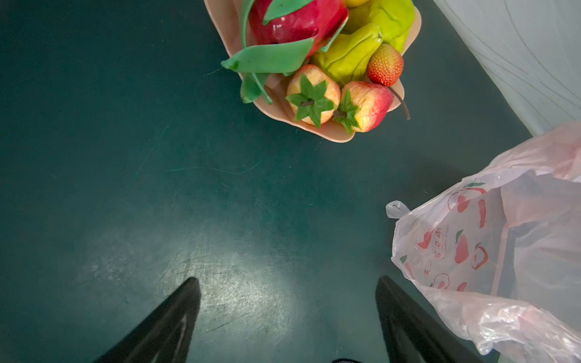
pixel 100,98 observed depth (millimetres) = 198
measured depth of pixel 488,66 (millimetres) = 414
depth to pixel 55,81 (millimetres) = 186
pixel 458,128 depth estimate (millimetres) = 399
